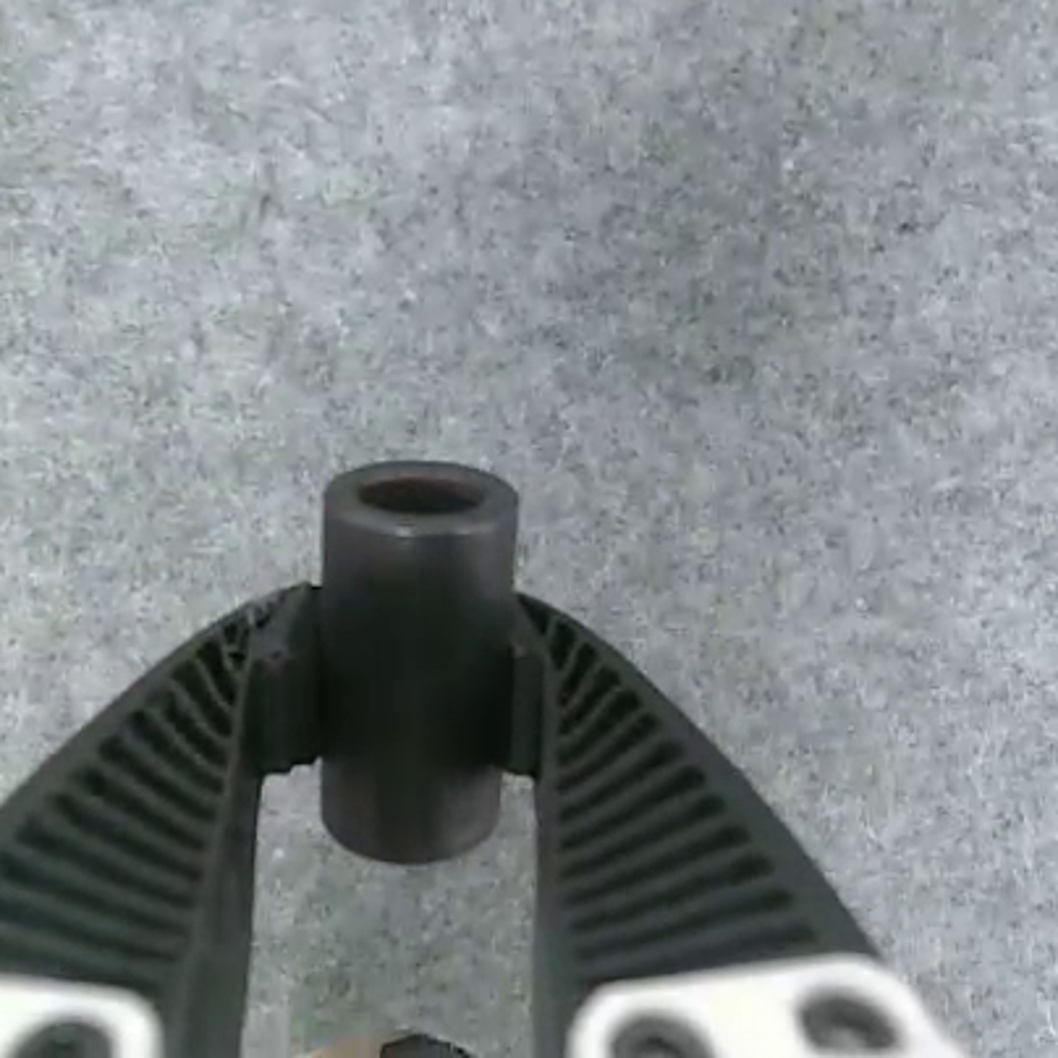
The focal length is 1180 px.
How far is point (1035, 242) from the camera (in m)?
0.272
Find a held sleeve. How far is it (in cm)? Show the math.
Location: (417, 587)
Edge pixels: (419, 462), (419, 862)
Apparent size = 862 - 462 = 400 px
Real size ≈ 4.4 cm
Depth = focal length × real size / apparent size = 1180 × 4.4 / 400 = 13.0 cm
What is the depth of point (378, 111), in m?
0.264
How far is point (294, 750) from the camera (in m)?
0.123
